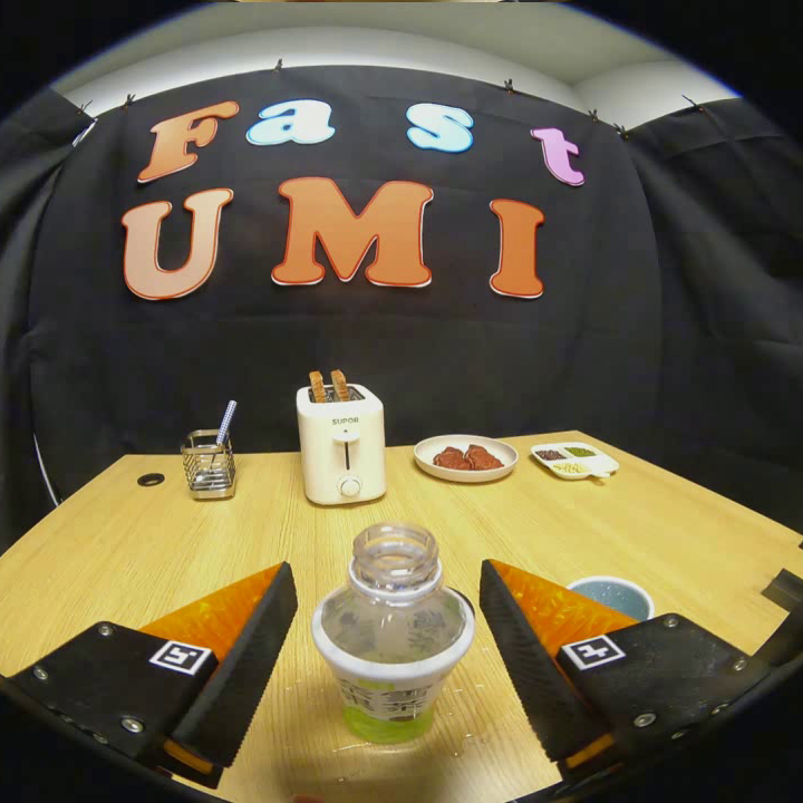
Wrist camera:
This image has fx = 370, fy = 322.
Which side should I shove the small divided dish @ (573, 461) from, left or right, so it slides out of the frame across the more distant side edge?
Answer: Right
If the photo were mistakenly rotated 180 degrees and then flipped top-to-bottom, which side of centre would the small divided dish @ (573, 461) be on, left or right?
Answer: Left
